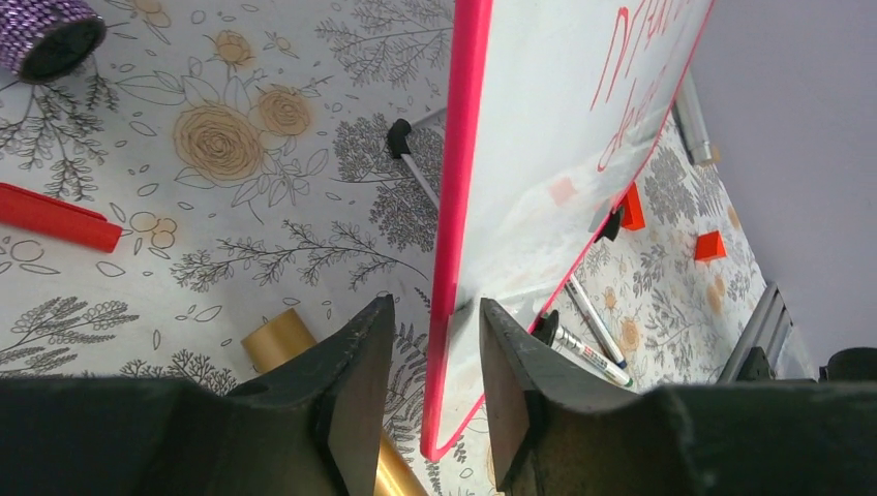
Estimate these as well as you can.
(1) Splitting the photo into two halves along a vertical line through the gripper, is the purple glittery microphone missing from the right or left part?
Solution: Right.
(2) Which direction, right or left, do you sweep the purple glittery microphone to get it farther from the gripper, as the camera sees it?
Solution: Left.
